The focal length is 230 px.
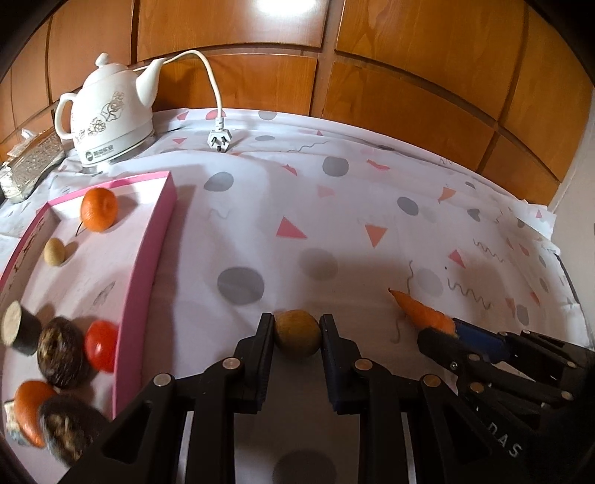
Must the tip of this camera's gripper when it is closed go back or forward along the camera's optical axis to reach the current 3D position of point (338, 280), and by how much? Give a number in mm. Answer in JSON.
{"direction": "forward", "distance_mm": 29}

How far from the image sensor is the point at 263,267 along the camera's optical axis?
0.154 m

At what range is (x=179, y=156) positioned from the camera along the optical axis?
21.8 centimetres

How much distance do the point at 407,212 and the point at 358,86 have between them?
0.804 feet

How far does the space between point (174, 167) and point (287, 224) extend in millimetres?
153

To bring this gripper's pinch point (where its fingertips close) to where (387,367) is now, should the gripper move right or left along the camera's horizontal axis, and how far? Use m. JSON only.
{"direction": "right", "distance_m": 0.056}

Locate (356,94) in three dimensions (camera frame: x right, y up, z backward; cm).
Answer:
(10.5, 28.2, -30.7)

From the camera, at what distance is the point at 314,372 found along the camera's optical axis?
0.113 metres

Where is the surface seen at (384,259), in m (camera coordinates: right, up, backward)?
(0.076, 0.000, -0.183)

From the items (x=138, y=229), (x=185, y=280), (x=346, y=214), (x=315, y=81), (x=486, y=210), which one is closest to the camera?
(x=185, y=280)

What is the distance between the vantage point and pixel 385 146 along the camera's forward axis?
35.2 centimetres

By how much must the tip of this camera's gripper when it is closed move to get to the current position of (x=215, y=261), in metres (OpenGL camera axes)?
(-0.054, 0.033, -0.018)

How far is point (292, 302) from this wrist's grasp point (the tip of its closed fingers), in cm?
1.3

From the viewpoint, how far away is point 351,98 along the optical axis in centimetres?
31.4

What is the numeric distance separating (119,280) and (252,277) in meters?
0.099

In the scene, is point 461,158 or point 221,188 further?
point 461,158

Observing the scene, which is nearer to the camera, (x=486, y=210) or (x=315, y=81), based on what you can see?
(x=486, y=210)

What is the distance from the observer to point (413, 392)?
0.063m

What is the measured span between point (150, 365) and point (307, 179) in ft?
0.736

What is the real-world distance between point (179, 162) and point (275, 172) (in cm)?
11.2

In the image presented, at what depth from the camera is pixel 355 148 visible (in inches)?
12.42

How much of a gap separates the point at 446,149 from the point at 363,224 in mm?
333

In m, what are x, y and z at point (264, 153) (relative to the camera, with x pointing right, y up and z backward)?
(-0.037, 0.125, -0.249)

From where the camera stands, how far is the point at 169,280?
0.438ft

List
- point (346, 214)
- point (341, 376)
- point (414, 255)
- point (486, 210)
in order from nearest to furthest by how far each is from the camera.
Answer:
point (341, 376) → point (414, 255) → point (346, 214) → point (486, 210)

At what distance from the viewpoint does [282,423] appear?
3.62 inches

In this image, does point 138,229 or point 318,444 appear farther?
point 138,229
